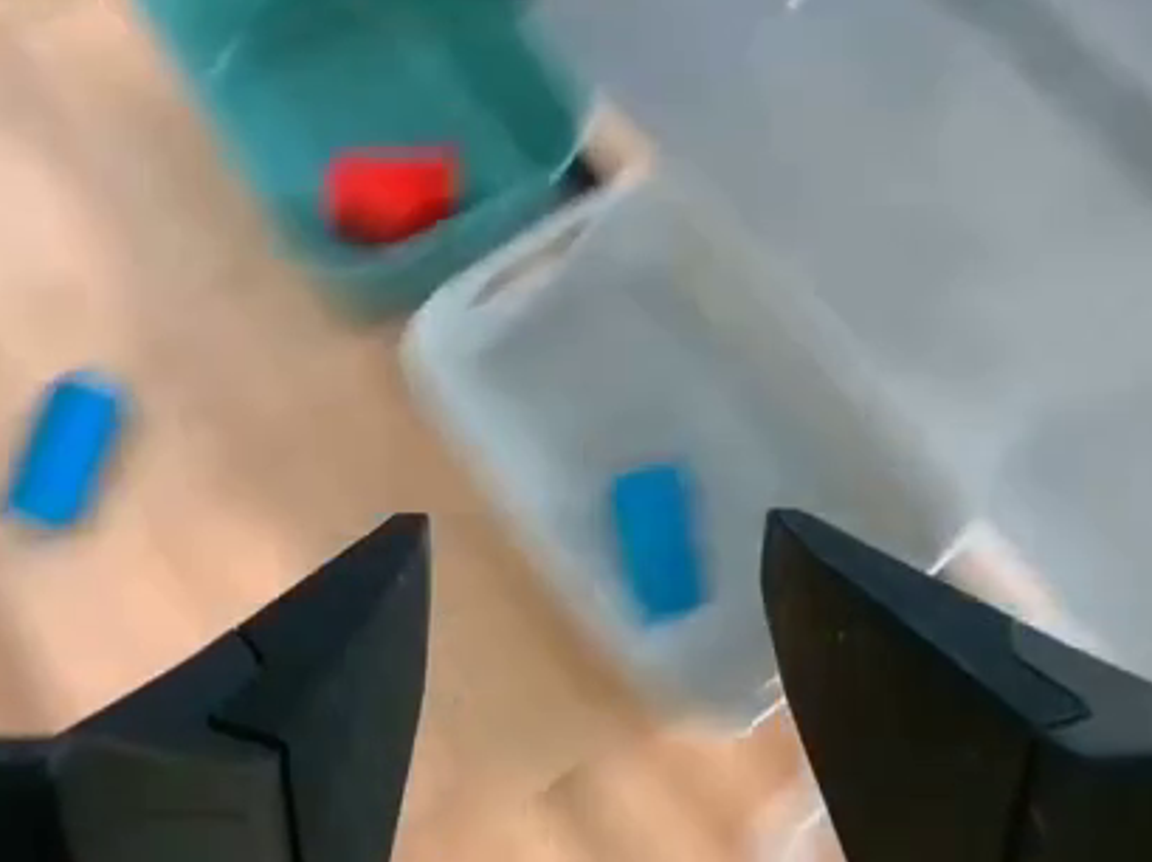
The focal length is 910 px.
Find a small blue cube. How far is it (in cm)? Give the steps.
Position in the image: (652, 491)
Edges: (646, 466), (669, 619)
Span in the image = √((669 - 646)² + (619 - 466)²) = 155 px
Actual span ≈ 6.8 cm
Distance from the camera = focal length × actual span / span in the image = 910 × 6.8 / 155 = 39.9 cm
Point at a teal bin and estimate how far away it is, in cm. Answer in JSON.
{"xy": [350, 40], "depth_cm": 49.3}
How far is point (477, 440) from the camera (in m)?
0.422
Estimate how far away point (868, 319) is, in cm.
39.0
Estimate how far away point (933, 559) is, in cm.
37.2
